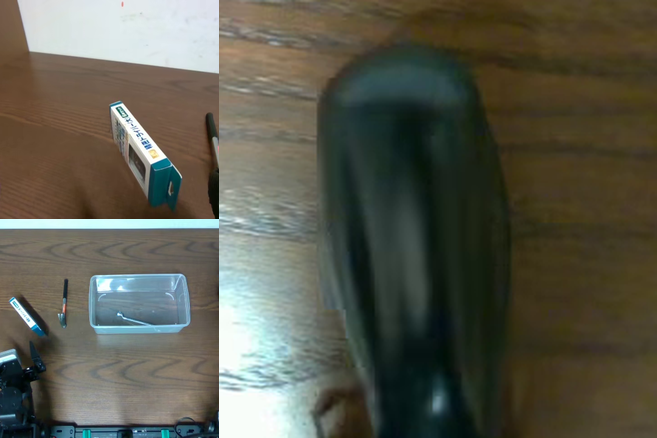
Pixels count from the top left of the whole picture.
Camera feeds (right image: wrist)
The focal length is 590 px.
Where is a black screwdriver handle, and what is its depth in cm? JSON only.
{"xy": [415, 288], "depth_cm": 7.1}
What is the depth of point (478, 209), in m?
0.073
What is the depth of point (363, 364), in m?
0.078
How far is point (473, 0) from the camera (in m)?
0.077
